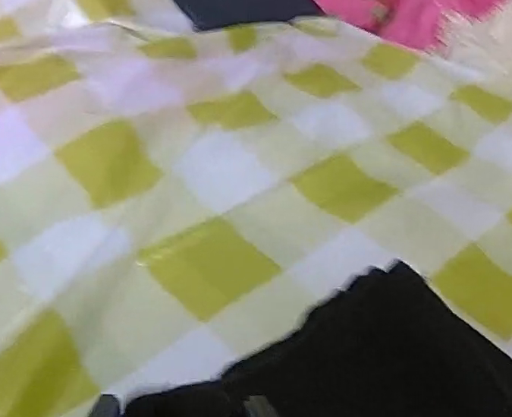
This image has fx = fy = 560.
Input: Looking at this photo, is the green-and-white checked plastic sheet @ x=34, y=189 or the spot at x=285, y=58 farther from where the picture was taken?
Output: the spot at x=285, y=58
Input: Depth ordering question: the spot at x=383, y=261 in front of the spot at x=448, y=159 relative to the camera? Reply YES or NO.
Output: YES
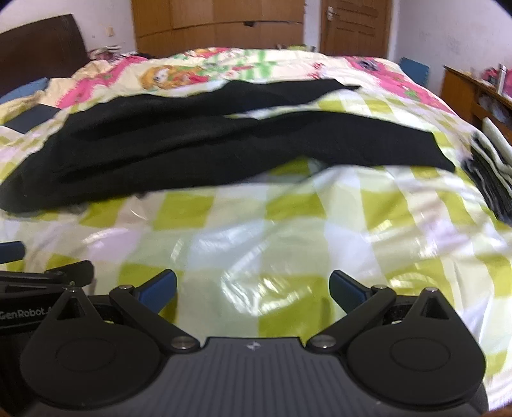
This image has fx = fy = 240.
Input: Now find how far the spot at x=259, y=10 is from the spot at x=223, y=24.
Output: about 36.3 cm
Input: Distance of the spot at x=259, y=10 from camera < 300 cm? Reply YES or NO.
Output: YES
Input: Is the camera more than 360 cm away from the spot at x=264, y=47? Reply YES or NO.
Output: NO
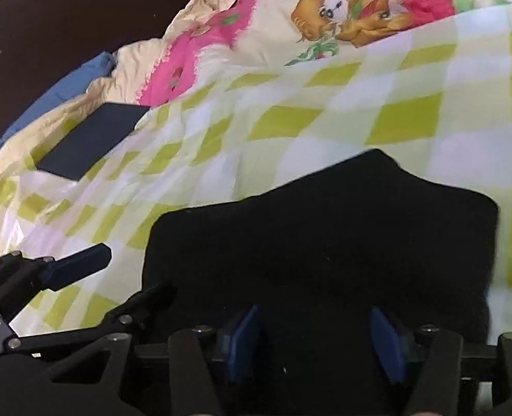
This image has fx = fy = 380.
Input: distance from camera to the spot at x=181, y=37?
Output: about 92.1 cm
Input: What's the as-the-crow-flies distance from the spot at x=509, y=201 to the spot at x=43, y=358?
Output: about 24.4 cm
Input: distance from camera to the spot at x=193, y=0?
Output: about 112.8 cm
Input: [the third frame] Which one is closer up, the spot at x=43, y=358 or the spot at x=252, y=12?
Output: the spot at x=43, y=358
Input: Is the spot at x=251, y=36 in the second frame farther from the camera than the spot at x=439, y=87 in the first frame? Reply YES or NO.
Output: YES
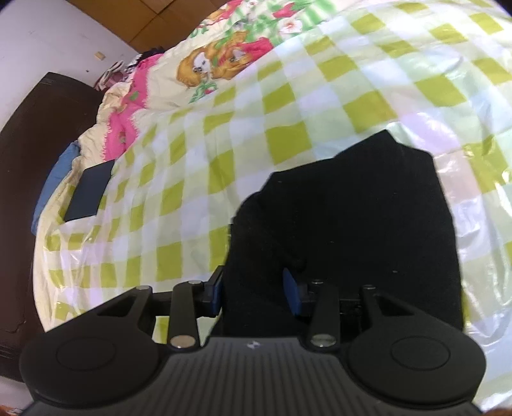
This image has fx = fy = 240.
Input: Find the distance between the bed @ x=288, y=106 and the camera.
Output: about 33.4 cm
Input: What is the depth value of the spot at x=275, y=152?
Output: about 30.0 cm
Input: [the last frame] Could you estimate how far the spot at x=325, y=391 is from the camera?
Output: about 3.9 cm
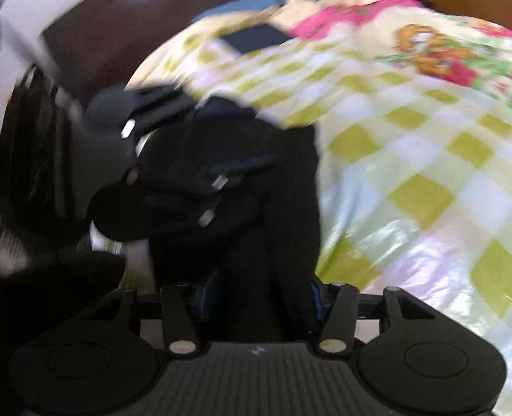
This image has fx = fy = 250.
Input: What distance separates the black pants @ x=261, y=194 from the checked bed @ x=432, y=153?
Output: about 21.5 cm
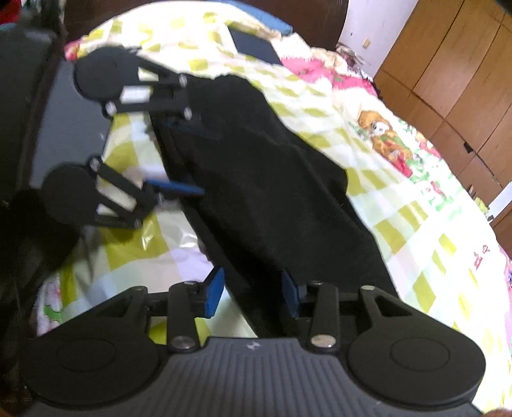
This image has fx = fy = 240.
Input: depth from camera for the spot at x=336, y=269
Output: about 24.0 cm
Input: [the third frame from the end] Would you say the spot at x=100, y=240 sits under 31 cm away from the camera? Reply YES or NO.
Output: NO
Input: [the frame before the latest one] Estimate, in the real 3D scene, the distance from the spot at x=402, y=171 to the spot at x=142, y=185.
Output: about 25.9 cm
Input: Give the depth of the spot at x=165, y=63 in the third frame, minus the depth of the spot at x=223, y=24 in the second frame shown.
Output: -86.6 cm
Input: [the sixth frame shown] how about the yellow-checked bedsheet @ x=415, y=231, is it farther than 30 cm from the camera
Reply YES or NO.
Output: YES
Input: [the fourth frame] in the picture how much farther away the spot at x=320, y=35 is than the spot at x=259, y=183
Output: about 6.4 cm
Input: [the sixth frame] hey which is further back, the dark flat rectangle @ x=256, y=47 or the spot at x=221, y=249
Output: the dark flat rectangle @ x=256, y=47
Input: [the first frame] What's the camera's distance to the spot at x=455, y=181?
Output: about 40.4 cm
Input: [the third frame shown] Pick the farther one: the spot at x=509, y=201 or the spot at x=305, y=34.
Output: the spot at x=305, y=34
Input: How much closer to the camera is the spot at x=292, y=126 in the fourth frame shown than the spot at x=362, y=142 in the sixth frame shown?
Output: 31.0 cm
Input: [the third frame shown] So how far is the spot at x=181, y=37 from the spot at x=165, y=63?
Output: about 12.9 cm
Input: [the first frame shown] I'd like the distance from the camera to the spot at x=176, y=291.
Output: about 27.7 cm
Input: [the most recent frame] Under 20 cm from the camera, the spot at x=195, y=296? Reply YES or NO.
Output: YES
